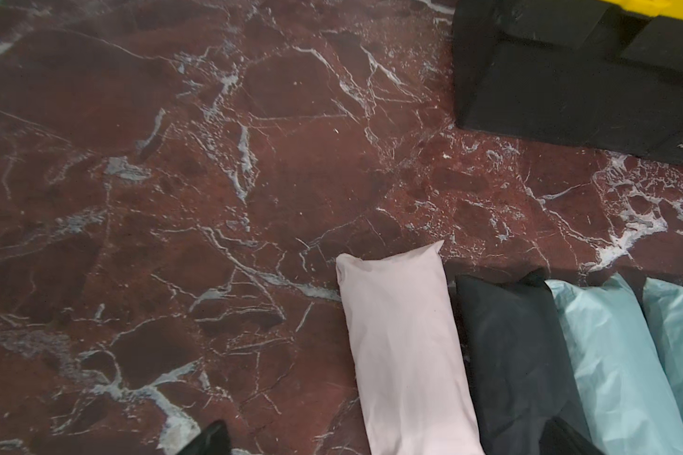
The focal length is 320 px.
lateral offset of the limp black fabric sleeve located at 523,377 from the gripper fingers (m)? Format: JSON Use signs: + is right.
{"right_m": 0.086}
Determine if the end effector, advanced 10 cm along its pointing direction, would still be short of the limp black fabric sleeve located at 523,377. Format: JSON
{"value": false}
